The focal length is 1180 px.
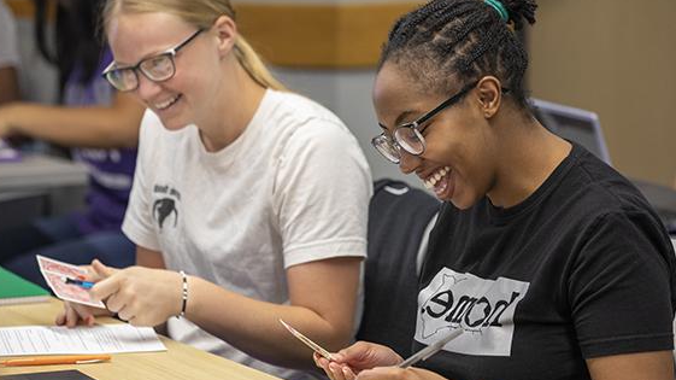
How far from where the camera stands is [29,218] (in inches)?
180

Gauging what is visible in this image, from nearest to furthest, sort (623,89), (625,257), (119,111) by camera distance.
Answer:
(625,257) → (119,111) → (623,89)

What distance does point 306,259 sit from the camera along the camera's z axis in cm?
213

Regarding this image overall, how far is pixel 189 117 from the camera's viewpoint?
2282 millimetres

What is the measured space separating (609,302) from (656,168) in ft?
10.5

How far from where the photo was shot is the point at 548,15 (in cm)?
454

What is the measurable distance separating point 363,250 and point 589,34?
8.76 ft

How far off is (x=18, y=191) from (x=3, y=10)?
1.72m

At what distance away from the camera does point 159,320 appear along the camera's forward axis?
1.99m

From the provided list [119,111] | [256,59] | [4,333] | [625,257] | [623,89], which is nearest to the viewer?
[625,257]

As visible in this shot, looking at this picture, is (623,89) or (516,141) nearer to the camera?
(516,141)

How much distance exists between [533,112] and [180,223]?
0.90m

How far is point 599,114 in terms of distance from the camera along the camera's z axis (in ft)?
15.2

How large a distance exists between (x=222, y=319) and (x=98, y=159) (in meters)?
1.81

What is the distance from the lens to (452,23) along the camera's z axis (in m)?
1.70

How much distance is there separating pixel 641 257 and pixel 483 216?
31 cm

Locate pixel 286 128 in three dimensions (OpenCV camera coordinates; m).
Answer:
(-0.10, -0.12, 2.26)

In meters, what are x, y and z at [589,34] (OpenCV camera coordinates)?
(0.97, -0.60, 4.56)

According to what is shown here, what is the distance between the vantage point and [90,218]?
380cm

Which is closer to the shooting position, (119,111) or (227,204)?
(227,204)

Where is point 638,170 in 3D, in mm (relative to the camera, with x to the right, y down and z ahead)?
(1172, -75, 4618)

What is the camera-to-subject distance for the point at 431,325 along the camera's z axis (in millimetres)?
1805

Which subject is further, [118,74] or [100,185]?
[100,185]
